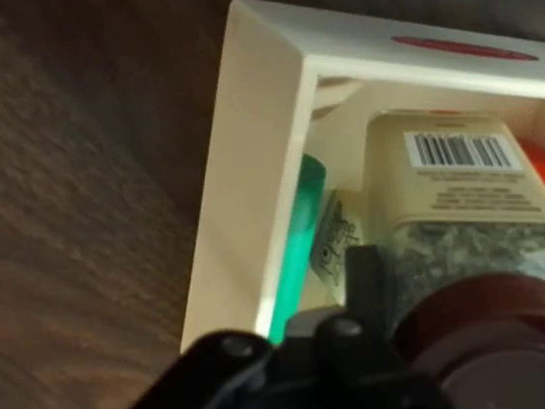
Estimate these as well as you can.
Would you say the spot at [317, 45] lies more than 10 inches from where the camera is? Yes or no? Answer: no
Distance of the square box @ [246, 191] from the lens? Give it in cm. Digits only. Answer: 20.4
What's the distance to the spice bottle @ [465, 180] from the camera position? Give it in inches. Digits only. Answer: 6.4
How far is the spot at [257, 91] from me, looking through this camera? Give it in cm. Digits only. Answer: 19.7
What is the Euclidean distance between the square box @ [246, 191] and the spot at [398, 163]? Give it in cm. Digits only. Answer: 4.9
